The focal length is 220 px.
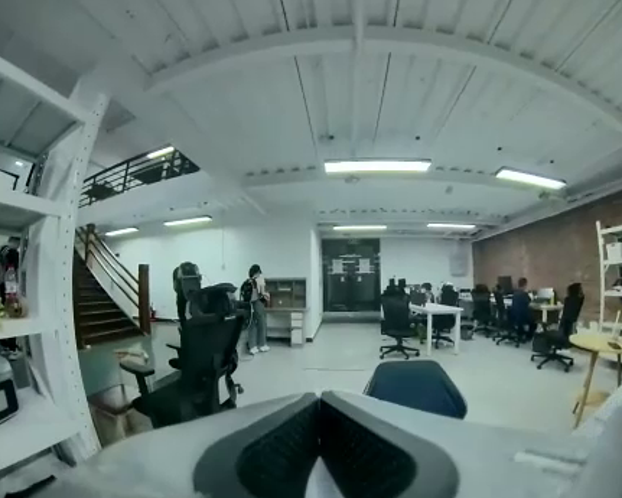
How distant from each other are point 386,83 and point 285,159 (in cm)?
160.8

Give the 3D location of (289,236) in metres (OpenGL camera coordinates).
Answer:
(-0.434, 0.266, -4.389)

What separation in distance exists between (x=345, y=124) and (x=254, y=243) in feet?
9.562

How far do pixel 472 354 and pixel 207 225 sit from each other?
5.633 metres

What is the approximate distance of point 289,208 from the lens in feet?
14.804

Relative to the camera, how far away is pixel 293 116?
211.1cm

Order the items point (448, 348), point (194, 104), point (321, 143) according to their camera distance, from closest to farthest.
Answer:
point (194, 104) → point (321, 143) → point (448, 348)

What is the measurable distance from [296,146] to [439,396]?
2.778m

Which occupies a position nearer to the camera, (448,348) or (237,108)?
(237,108)

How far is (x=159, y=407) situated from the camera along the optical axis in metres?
0.831

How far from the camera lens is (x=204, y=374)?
94.7cm

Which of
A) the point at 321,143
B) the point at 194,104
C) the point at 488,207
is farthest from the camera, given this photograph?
the point at 488,207

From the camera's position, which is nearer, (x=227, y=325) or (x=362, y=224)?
(x=227, y=325)

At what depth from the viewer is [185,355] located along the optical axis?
872mm

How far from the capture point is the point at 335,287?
4944 mm

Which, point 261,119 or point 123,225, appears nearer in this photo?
point 261,119

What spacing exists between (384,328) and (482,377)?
158.9cm

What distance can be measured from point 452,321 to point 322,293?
280.1cm

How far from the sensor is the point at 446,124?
203.7 centimetres

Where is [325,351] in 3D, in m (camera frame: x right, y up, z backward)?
(0.245, -1.725, -3.393)

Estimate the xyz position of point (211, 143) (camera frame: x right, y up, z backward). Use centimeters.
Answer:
(-119.8, 130.9, -244.5)

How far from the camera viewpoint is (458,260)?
15.393 ft

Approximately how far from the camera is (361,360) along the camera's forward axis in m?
2.956
